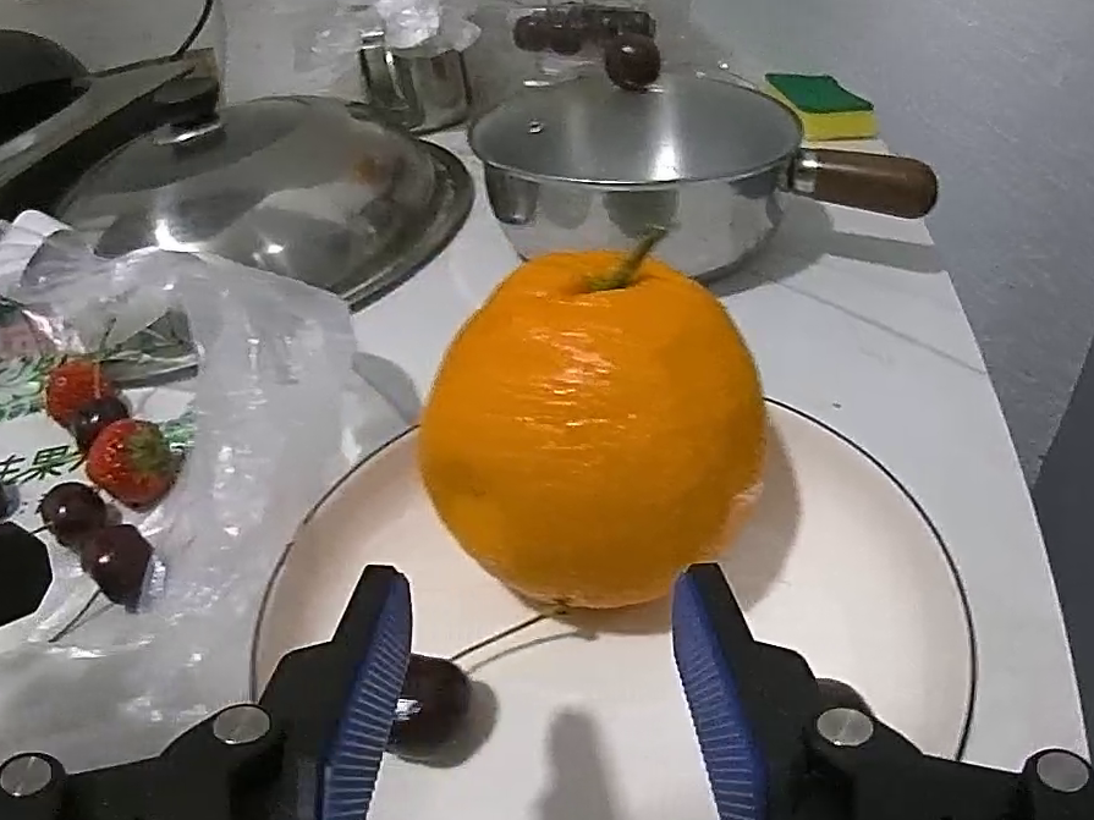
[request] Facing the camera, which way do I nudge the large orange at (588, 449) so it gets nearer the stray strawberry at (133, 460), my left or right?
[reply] right
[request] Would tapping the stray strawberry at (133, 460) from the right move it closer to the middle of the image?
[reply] no
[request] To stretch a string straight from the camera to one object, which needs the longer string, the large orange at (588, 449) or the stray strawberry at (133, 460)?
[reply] the stray strawberry
